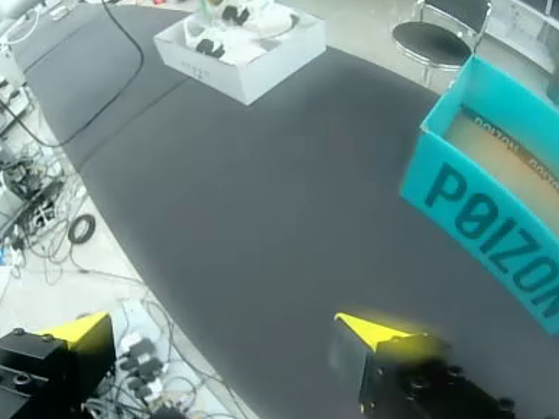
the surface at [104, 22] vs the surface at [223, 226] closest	the surface at [223, 226]
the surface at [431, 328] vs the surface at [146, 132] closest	the surface at [431, 328]
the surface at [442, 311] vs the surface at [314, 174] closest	the surface at [442, 311]
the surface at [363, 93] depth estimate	24.8 inches
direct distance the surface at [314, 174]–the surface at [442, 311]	12.4 inches
